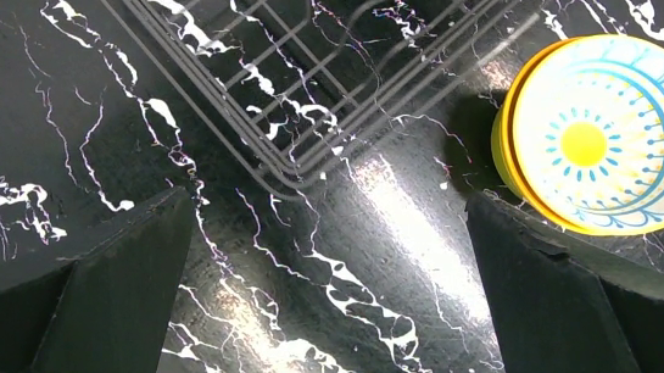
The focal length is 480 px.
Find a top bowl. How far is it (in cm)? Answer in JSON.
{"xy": [617, 129], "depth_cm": 32.4}
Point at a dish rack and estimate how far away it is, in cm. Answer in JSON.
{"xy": [300, 39], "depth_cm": 35.4}
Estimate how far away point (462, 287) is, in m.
0.345
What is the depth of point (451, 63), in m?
0.367
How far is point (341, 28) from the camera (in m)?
0.360
